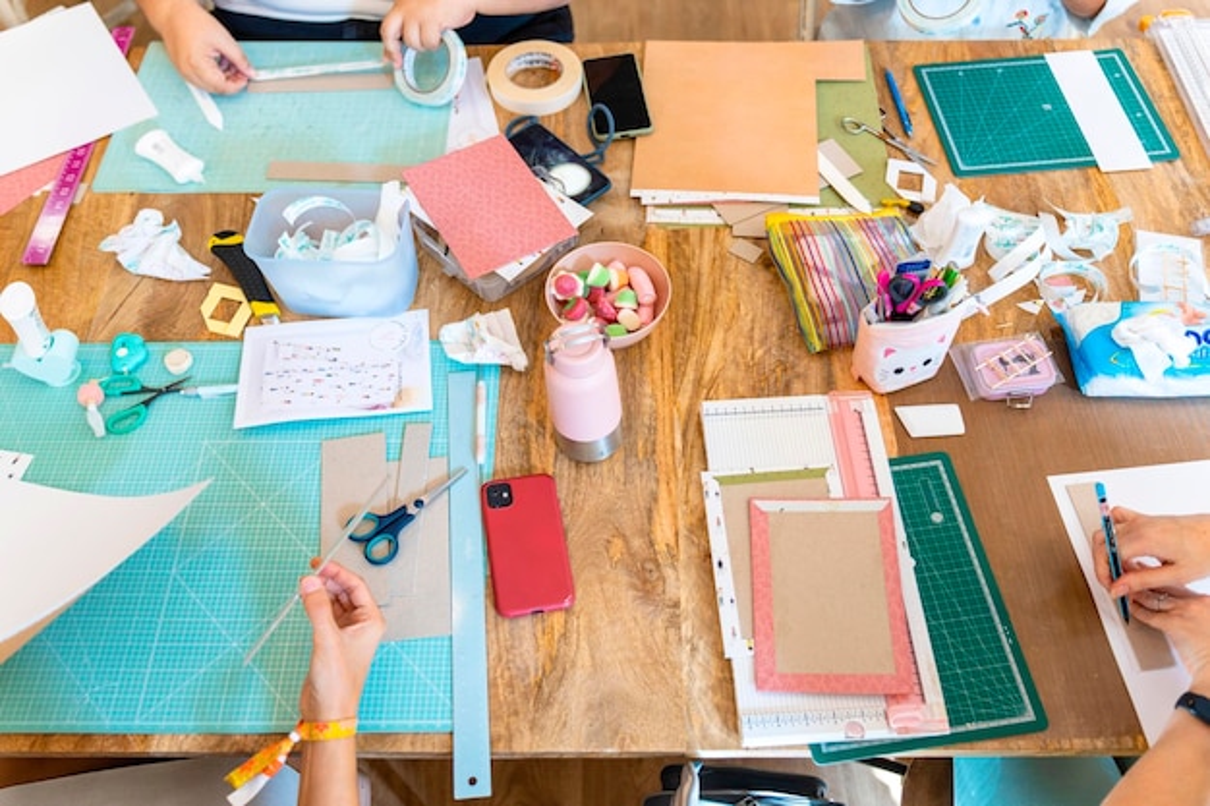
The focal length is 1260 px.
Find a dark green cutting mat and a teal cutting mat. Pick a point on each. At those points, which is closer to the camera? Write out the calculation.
Dark green cutting mat: pixel (953, 621), depth ≈ 128.7 cm
Teal cutting mat: pixel (271, 124), depth ≈ 165.9 cm
Depths: 128.7 < 165.9
Answer: dark green cutting mat
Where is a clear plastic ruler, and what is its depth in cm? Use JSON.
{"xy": [468, 602], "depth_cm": 130.9}
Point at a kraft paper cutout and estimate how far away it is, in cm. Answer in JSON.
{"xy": [737, 116], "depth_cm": 163.7}
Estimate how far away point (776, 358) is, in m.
1.45
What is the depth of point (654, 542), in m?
1.34
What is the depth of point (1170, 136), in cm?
160.6
